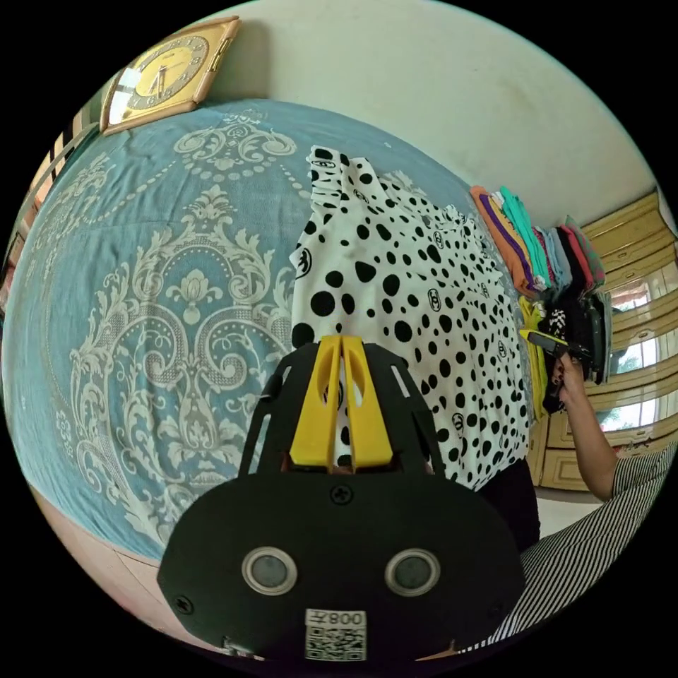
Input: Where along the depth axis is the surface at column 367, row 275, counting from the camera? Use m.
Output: The camera is 0.316 m from the surface at column 367, row 275.
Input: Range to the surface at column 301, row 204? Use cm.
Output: Looks like 30.7 cm.
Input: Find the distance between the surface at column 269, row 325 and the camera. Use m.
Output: About 0.253 m.
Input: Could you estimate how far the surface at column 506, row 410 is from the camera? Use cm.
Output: Roughly 42.1 cm.
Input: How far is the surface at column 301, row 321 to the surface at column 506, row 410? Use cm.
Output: It's about 58.0 cm.
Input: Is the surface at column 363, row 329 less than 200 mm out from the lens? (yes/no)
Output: no
